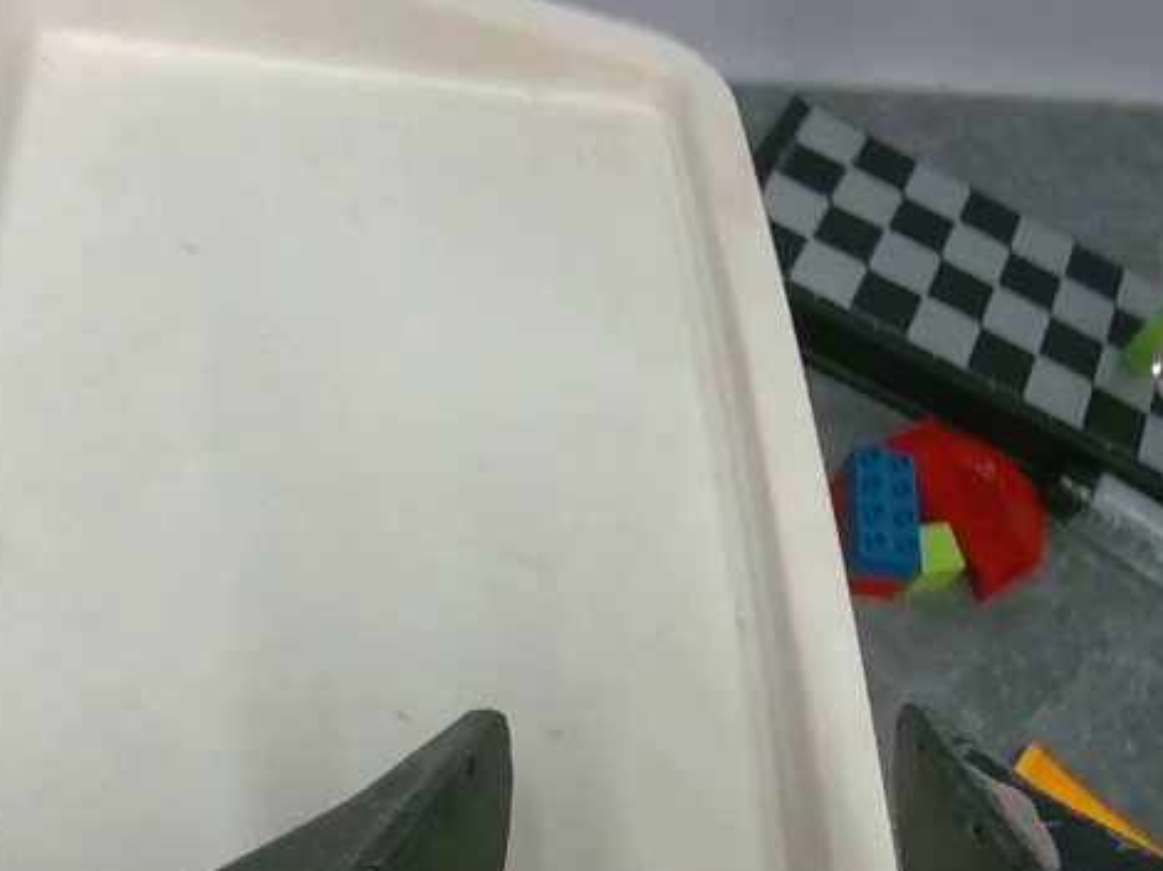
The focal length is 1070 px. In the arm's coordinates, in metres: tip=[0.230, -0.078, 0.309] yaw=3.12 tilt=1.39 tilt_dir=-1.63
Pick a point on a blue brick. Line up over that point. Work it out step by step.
Blue brick: at (882, 543)
Spot straight below the gripper: (621, 853)
Error right in the picture ~ 0.149 m
Error up in the picture ~ 0.211 m
Picture right, in the arm's axes = (cos(yaw), sin(yaw)) = (cos(3.12), sin(3.12)) = (-1.000, 0.022)
Picture up, in the arm's axes = (-sin(yaw), cos(yaw)) = (-0.022, -1.000)
Move = error right * picture right + error up * picture up = 0.149 * (-1.000, 0.022) + 0.211 * (-0.022, -1.000) = (-0.154, -0.208) m
New position = tip + move = (0.230, -0.078) + (-0.154, -0.208) = (0.076, -0.286) m
Distance to move = sqrt((-0.154)**2 + (-0.208)**2) = 0.259 m
Lined up to begin with (within 0.02 m)? 0.259 >= 0.02, so no
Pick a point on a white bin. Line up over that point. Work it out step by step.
White bin: at (246, 444)
Spot straight below the gripper: (621, 853)
Error right in the picture ~ -0.083 m
Error up in the picture ~ 0.079 m
Picture right, in the arm's axes = (cos(yaw), sin(yaw)) = (cos(3.12), sin(3.12)) = (-1.000, 0.022)
Picture up, in the arm's axes = (-sin(yaw), cos(yaw)) = (-0.022, -1.000)
Move = error right * picture right + error up * picture up = -0.083 * (-1.000, 0.022) + 0.079 * (-0.022, -1.000) = (0.081, -0.081) m
New position = tip + move = (0.230, -0.078) + (0.081, -0.081) = (0.311, -0.159) m
Distance to move = sqrt(0.081**2 + (-0.081)**2) = 0.115 m
Lined up to begin with (within 0.02 m)? 0.115 >= 0.02, so no
